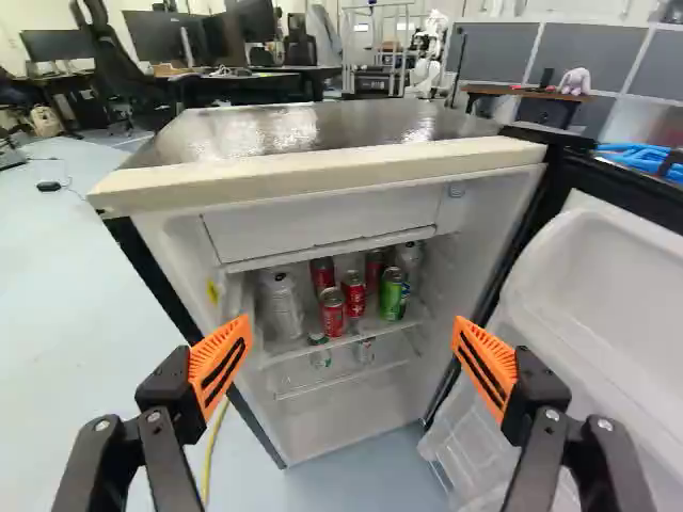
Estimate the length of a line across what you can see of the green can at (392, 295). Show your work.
Physical size: about 12.1 cm
Endpoints: (392, 267), (392, 320)
Size in the image = 320 - 267 = 53 px
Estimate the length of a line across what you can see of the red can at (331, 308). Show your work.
Physical size: about 10.6 cm
Endpoints: (331, 287), (333, 336)
Size in the image = sqrt((333 - 331)^2 + (336 - 287)^2) = 49 px
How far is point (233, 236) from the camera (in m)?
0.323
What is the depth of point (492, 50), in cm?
242.9
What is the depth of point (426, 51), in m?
2.211
